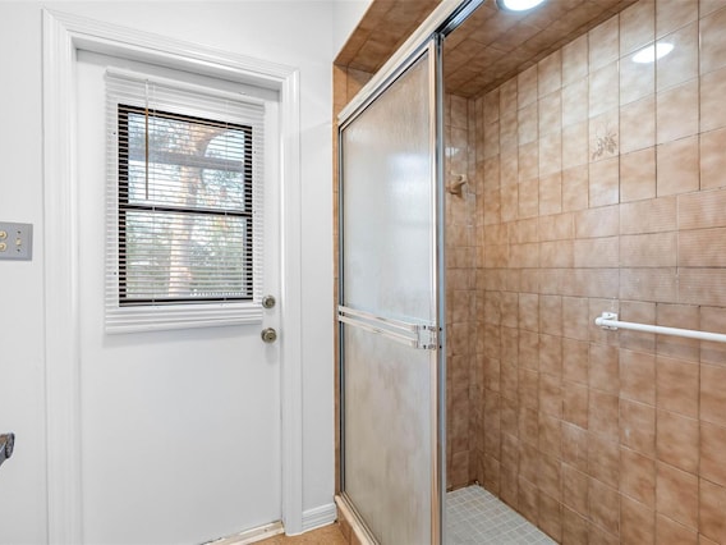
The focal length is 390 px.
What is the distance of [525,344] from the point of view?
72.0 inches

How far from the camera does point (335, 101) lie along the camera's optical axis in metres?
1.71

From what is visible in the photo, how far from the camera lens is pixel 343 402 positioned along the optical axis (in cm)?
170

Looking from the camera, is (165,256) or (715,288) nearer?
(715,288)

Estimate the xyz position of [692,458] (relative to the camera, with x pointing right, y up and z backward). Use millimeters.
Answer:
(1070, -604, -1223)

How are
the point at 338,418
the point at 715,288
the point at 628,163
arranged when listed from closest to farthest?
1. the point at 715,288
2. the point at 628,163
3. the point at 338,418

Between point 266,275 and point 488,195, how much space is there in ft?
4.00

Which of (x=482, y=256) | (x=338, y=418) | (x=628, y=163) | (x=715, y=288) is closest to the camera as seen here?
(x=715, y=288)

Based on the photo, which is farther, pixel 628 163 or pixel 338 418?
pixel 338 418

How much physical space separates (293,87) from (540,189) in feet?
3.90

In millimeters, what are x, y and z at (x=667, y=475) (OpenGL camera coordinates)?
(1045, -694, -1291)

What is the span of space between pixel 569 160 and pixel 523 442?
132 cm

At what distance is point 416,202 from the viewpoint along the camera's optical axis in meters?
1.15

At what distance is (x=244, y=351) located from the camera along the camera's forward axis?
5.34ft

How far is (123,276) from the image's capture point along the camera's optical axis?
143 centimetres

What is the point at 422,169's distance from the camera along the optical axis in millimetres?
1108

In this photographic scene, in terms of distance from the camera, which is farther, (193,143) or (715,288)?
(193,143)

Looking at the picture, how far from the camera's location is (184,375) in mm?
1533

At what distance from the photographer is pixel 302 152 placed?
164cm

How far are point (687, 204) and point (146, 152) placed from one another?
74.6 inches

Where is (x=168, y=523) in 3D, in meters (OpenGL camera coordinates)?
(-0.75, -0.98, -1.52)

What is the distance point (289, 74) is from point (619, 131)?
4.36ft

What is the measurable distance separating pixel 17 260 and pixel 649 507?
2294 millimetres
